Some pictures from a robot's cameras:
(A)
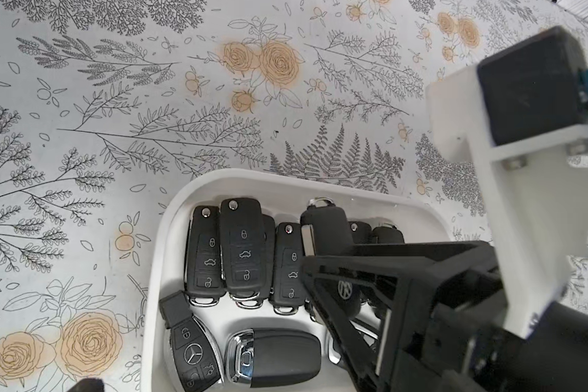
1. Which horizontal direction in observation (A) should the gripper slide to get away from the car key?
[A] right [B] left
A
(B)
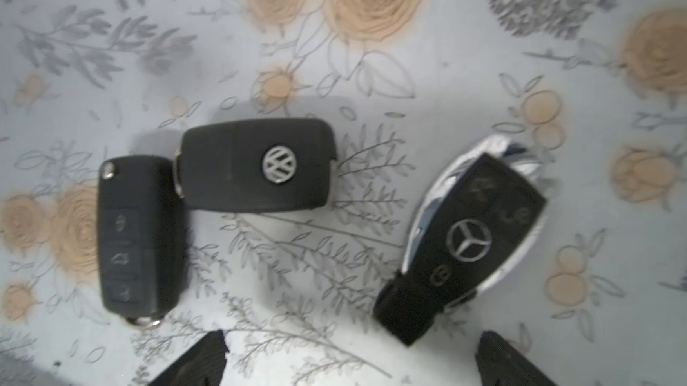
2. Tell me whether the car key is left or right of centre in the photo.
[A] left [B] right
A
